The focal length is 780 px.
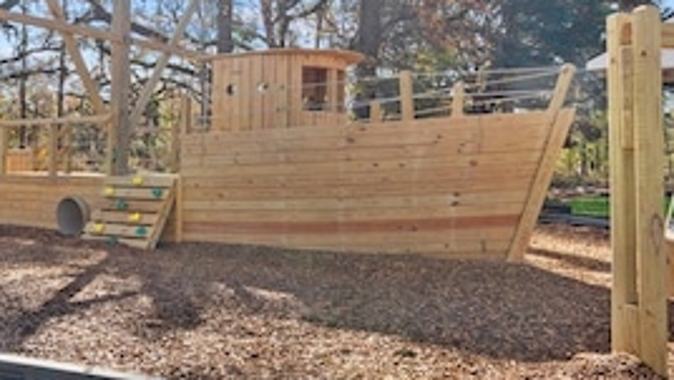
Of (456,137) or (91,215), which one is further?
(91,215)

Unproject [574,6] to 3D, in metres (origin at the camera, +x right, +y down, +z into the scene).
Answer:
(4.53, -3.57, 15.41)

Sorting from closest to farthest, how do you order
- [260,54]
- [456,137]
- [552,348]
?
[552,348] < [456,137] < [260,54]

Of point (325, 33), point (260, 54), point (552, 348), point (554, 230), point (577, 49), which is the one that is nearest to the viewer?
point (552, 348)

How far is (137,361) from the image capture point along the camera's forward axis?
14.1 ft

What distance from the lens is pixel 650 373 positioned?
410 centimetres

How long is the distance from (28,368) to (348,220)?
5.01m

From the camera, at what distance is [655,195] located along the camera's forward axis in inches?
167

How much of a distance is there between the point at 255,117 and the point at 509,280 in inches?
149

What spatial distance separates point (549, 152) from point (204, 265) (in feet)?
11.6

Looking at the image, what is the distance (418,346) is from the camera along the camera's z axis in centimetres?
479

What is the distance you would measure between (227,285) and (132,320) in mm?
1528

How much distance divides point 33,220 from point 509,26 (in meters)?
10.0

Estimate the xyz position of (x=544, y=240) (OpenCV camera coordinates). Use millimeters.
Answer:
(2761, 663, 10899)

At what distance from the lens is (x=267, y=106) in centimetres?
928

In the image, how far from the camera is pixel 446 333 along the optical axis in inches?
202

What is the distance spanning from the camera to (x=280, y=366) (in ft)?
14.0

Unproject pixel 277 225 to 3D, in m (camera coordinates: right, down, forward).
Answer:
(-0.70, 0.39, 8.86)

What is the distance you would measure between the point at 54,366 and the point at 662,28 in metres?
3.56

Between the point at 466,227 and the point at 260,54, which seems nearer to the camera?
the point at 466,227

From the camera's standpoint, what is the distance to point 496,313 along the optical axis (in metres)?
5.74

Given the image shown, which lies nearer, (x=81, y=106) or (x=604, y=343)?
(x=604, y=343)

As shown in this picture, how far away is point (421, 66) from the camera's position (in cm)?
1932
